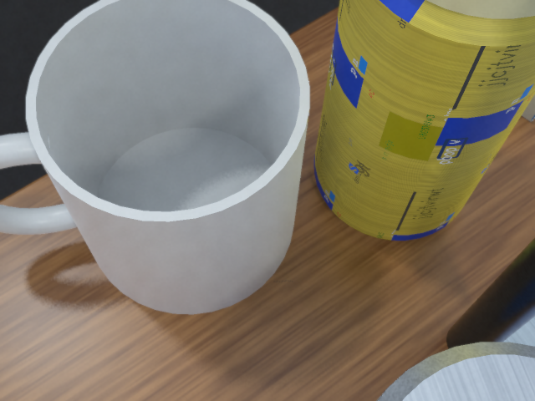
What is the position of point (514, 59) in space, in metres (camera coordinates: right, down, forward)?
(0.062, -0.036, 0.181)

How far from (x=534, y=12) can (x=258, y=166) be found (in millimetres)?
153

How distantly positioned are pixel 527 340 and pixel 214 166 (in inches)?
5.59

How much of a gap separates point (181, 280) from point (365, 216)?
77 millimetres

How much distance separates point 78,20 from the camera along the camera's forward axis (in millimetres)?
228

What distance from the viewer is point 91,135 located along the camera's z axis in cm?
27.2

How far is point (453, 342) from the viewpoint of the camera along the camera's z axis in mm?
268

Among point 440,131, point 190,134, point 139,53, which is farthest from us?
point 190,134

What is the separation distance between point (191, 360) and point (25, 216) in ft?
0.269

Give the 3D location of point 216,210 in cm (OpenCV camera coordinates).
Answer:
(-1.4, 0.3, 20.0)

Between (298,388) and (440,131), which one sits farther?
(298,388)

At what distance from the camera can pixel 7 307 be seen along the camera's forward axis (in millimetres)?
279

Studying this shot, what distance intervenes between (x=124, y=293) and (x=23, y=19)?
1.356 feet

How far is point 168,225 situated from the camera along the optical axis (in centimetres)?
20.1

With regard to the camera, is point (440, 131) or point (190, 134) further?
point (190, 134)

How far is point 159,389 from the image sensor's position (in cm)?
26.7

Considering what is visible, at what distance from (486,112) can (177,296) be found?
125 mm

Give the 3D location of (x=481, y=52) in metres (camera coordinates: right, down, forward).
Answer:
(0.053, -0.037, 0.177)

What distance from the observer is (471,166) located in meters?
0.238

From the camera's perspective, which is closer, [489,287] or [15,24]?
[489,287]

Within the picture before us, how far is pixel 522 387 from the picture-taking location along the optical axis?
16.1 cm

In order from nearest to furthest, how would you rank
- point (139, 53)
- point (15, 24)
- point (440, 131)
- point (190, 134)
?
point (440, 131)
point (139, 53)
point (190, 134)
point (15, 24)

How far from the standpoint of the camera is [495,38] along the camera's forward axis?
6.87 inches
